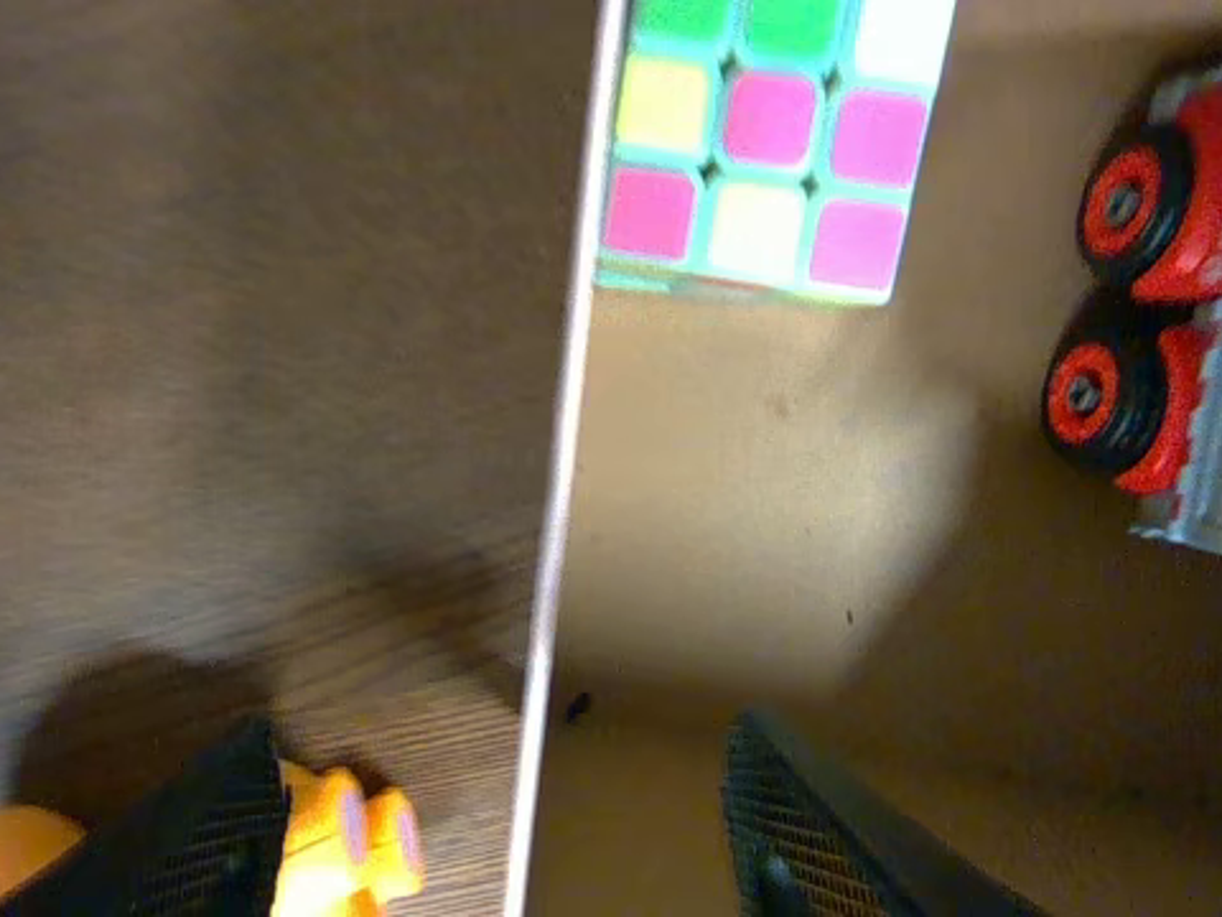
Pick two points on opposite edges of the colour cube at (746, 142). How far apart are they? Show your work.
Physical span ≈ 5.9 cm
Edge pixels: (615, 134), (920, 153)
Apparent span = √((920 − 615)² + (153 − 134)²) = 306 px
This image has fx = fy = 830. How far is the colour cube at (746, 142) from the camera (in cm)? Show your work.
Distance = focal length × physical span ÷ apparent span = 830 × 5.9 ÷ 306 = 16.0 cm
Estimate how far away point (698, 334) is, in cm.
21.1
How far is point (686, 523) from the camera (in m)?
0.218
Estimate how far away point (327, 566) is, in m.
0.228
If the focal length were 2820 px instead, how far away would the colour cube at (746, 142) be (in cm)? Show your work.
Distance = focal length × physical span ÷ apparent span = 2820 × 5.9 ÷ 306 = 54.4 cm
